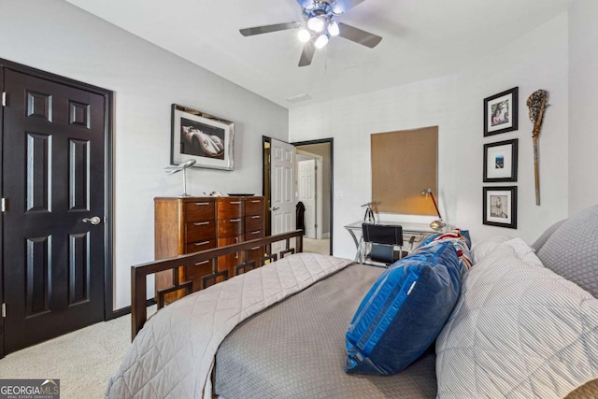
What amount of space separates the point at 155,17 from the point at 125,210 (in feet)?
5.79

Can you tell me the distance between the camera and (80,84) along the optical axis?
219 cm

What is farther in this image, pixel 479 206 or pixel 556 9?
pixel 479 206

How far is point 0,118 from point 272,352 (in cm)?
243

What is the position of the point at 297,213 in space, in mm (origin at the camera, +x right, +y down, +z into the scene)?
(-35, 350, 6484)

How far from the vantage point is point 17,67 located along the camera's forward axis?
187cm

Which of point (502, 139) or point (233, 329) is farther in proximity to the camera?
point (502, 139)

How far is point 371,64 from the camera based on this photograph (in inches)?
119

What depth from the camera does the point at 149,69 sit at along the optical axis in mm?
2670

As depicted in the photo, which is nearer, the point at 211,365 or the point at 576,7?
the point at 211,365

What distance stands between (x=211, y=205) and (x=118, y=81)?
1.43m

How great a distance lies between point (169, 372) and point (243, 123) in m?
3.35

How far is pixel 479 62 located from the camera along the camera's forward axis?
2922 mm

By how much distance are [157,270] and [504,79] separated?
3.45 metres

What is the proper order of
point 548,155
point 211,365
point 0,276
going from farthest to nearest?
point 548,155, point 0,276, point 211,365

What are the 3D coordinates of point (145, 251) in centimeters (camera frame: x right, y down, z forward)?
(-157, 54, 266)

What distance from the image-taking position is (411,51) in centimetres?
276

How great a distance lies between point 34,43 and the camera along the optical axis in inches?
77.0

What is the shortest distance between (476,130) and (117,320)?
4.17m

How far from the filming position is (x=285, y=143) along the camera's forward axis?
14.5 ft

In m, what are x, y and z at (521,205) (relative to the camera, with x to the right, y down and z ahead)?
(2.10, 0.05, 2.45)

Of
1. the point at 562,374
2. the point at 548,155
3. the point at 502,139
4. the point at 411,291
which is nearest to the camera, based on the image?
the point at 562,374

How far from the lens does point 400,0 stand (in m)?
2.02
